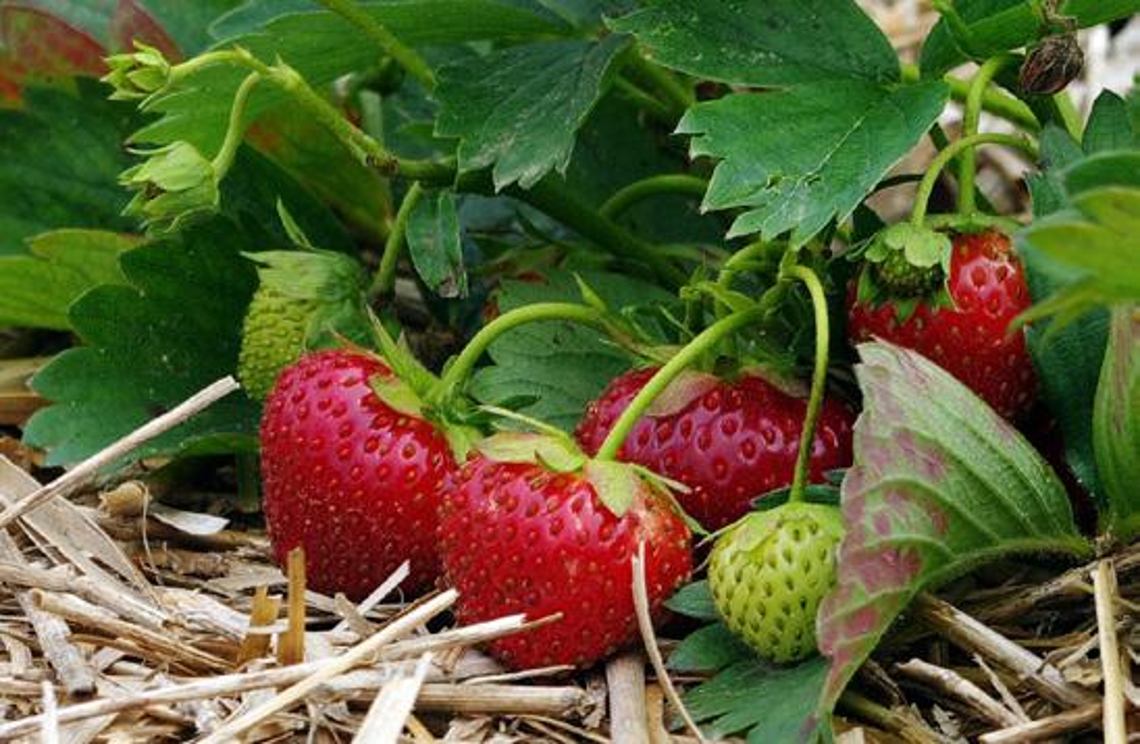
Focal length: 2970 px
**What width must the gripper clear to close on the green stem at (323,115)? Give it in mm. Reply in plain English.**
The green stem at (323,115) measures 3 millimeters across.

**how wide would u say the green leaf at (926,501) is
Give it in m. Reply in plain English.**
The green leaf at (926,501) has a width of 0.046 meters.

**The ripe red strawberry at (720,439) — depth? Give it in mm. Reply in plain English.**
Measured from the camera, the ripe red strawberry at (720,439) is 430 millimeters away.

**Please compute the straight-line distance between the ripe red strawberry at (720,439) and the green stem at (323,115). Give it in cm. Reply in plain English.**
Measured in 3D, the distance from the ripe red strawberry at (720,439) to the green stem at (323,115) is 8.1 centimeters.

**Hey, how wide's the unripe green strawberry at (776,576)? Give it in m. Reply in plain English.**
The estimated width of the unripe green strawberry at (776,576) is 0.016 meters.

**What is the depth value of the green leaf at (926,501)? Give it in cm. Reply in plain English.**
The distance from the camera to the green leaf at (926,501) is 39.5 centimeters.

